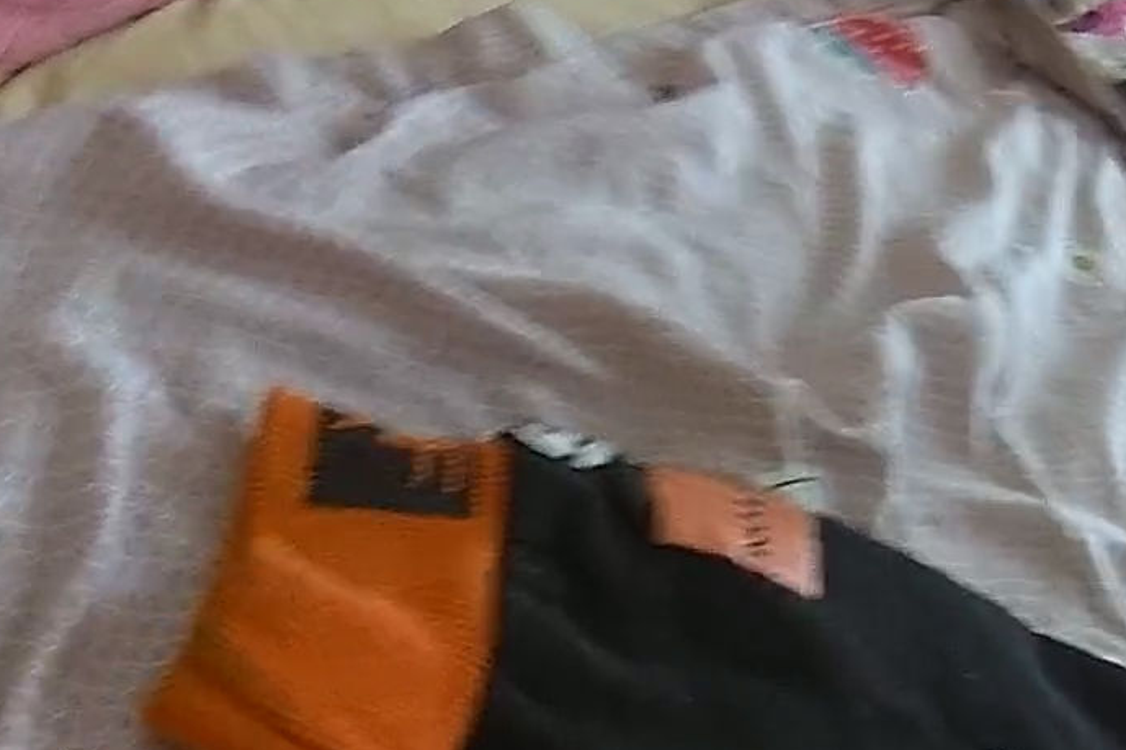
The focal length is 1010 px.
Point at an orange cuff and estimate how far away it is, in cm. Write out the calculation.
Pixel: (350, 623)
Opposite edges: (212, 572), (489, 681)
Size in the image = √((489 - 212)² + (681 - 572)²) = 298 px
Physical size ≈ 5.1 cm
Depth = focal length × physical size / size in the image = 1010 × 5.1 / 298 = 17.3 cm
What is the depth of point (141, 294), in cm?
19.0
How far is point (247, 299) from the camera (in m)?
0.201
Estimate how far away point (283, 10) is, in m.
0.305
